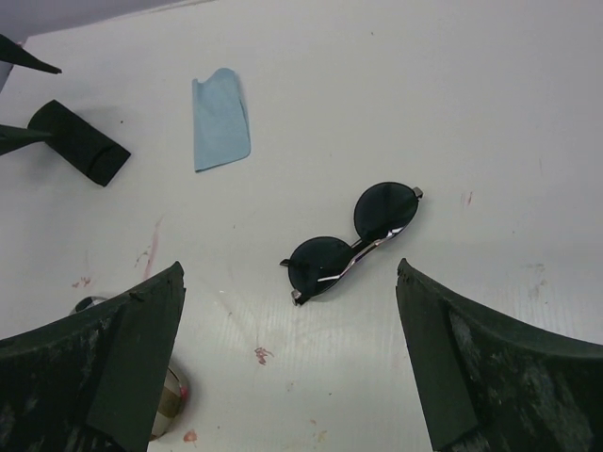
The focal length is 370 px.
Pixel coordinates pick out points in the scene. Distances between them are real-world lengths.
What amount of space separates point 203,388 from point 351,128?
0.29m

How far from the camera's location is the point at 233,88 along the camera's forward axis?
45.0 cm

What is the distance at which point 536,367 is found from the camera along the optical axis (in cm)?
6.0

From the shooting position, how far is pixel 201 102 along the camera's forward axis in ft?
1.51

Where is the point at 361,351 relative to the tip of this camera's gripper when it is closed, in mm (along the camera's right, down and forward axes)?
(53, 82, 154)

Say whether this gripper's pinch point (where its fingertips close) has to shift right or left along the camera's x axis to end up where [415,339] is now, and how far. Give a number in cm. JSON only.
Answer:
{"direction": "right", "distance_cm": 4.4}

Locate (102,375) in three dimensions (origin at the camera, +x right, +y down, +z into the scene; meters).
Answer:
(-0.049, 0.036, 0.089)

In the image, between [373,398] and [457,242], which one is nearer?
[373,398]

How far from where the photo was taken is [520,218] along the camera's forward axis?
30.5cm

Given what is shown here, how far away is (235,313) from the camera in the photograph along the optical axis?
346 millimetres

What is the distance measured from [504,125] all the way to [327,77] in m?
0.19

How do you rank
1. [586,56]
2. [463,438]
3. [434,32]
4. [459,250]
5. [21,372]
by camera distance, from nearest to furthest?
[21,372]
[463,438]
[459,250]
[586,56]
[434,32]

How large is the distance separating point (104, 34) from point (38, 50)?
0.14 metres

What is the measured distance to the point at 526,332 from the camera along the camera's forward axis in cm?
8.1

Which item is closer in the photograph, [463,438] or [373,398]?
[463,438]

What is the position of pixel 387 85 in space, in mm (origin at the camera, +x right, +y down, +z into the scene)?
(89, -152, 392)

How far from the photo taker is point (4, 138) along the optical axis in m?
0.40

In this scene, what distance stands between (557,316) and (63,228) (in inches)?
20.53

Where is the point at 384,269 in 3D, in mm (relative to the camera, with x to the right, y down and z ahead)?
(70, 36, 321)

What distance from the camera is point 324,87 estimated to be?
0.41 meters

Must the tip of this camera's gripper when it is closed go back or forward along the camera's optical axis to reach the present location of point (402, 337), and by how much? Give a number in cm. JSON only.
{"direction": "forward", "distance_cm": 14.8}

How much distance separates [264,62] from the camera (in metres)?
0.46

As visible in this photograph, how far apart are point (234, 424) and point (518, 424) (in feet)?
0.96

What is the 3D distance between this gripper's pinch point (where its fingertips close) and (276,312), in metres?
0.20

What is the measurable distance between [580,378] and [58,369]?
9.1 cm

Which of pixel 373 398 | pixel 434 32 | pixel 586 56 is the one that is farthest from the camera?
pixel 434 32

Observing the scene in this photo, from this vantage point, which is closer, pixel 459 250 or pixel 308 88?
pixel 459 250
